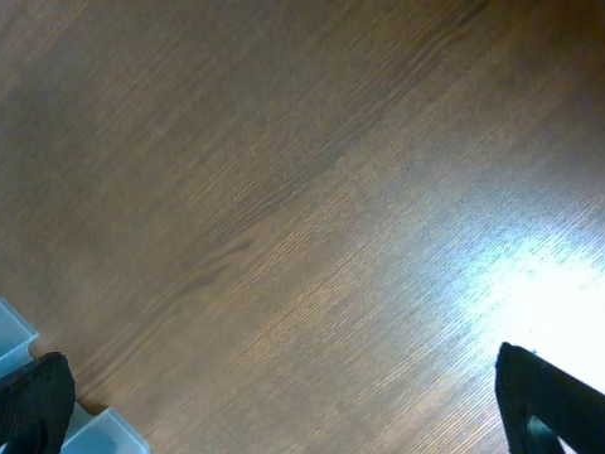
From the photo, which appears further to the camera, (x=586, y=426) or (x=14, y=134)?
(x=14, y=134)

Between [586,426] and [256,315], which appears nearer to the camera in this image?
[586,426]

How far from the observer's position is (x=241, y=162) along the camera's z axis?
15.26 inches

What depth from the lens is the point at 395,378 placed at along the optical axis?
39.8cm

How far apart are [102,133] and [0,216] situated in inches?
5.44

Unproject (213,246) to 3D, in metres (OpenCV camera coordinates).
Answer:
(-0.087, 0.019, 0.391)

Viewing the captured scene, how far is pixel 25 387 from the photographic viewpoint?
0.231 feet

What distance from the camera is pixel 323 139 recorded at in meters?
0.387

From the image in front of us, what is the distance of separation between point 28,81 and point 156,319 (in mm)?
271

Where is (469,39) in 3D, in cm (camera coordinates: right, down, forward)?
(15.1, -17.0, 38.4)

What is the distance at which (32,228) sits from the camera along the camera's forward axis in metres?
0.390

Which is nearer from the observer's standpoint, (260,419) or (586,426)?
(586,426)

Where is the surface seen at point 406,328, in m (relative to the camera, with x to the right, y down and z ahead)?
(0.097, 0.096, 0.396)

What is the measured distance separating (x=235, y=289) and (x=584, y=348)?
0.328 metres

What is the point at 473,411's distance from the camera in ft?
1.313

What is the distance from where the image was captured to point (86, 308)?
0.394 m

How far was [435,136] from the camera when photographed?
0.388 m

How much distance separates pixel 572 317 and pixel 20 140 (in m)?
0.558

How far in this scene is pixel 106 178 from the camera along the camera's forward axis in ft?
1.272

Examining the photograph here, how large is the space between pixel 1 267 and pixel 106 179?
145mm

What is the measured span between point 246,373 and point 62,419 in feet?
1.096
